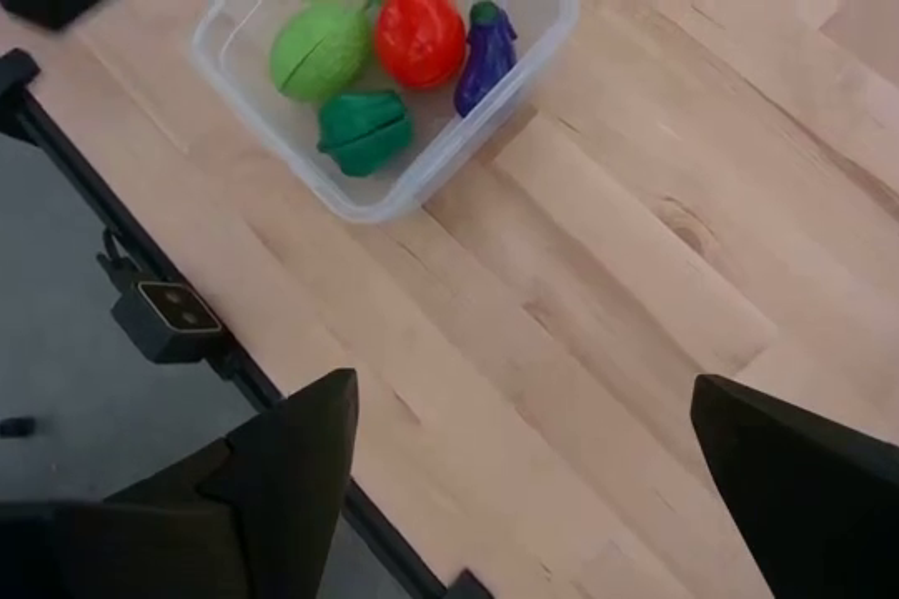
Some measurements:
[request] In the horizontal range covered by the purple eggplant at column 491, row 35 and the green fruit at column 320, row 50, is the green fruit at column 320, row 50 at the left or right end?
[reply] left
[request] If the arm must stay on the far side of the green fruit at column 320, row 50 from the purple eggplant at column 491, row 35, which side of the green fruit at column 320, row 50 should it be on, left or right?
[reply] left
